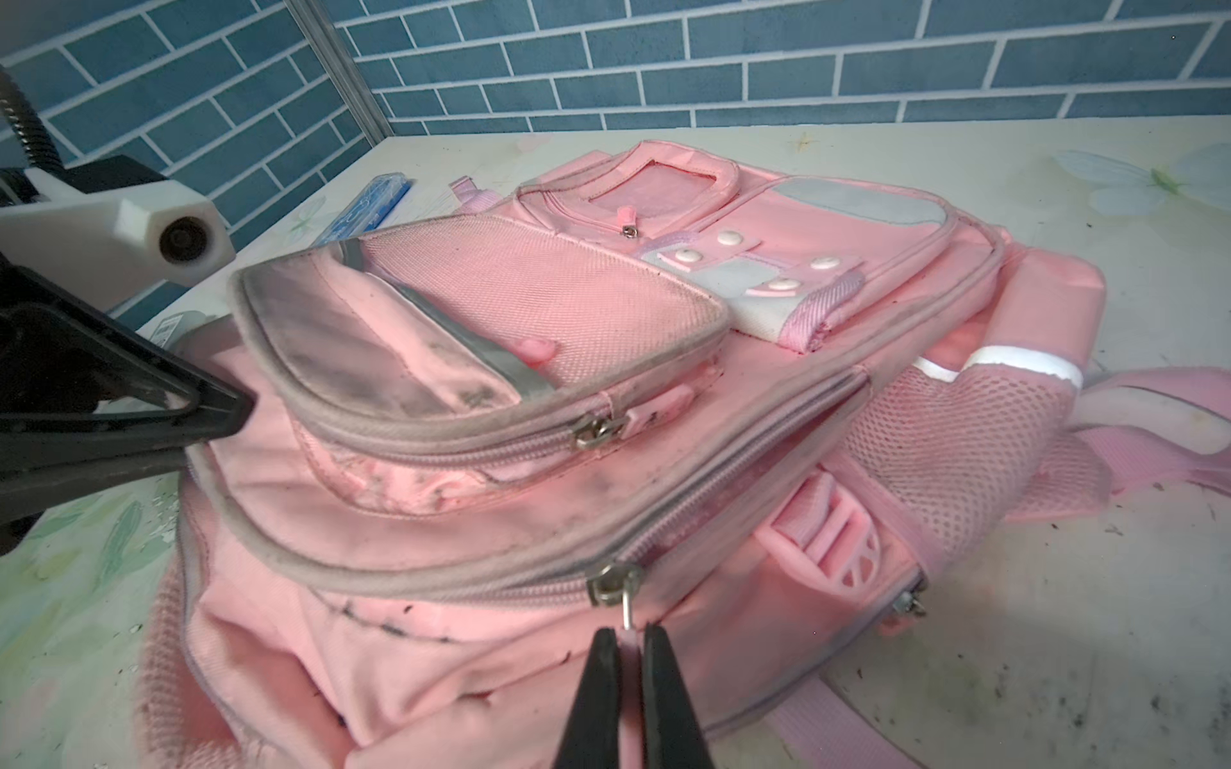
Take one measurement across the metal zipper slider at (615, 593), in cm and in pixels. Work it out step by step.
Physical span ≈ 1.1 cm
Endpoints: (587, 588), (633, 597)
Apparent span = √((633 − 587)² + (597 − 588)²) = 47 px
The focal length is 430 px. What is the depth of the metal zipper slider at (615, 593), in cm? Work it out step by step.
Depth = focal length × physical span / apparent span = 430 × 1.1 / 47 = 10.1 cm
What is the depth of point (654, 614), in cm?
11.0
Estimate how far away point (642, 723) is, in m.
0.077
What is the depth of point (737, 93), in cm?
47.9
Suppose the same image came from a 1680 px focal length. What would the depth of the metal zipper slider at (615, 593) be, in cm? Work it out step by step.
Depth = focal length × physical span / apparent span = 1680 × 1.1 / 47 = 39.3 cm
